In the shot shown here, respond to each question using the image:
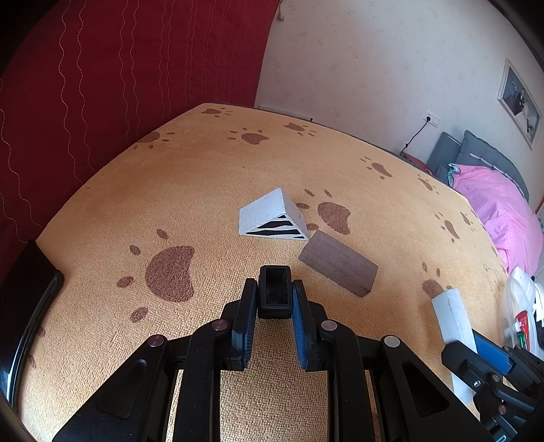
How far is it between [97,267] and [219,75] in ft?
2.05

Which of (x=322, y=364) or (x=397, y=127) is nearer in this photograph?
(x=322, y=364)

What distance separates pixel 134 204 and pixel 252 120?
0.897 feet

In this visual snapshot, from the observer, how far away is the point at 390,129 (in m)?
1.30

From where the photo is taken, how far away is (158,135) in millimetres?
252

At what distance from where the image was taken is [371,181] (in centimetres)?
27.6

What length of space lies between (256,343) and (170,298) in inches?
2.35

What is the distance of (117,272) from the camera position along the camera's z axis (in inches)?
4.50

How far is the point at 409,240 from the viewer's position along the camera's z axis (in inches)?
8.11

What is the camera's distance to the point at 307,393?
0.304 feet

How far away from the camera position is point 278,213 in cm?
14.9

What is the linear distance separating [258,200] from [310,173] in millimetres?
106

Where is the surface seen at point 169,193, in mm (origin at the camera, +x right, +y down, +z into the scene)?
(-95, -35, 176)

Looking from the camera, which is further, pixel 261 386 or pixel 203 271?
pixel 203 271

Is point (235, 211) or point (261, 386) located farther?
point (235, 211)

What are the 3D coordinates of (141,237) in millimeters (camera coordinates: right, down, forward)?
(-100, 5, 139)

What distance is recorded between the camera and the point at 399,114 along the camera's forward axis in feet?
3.96
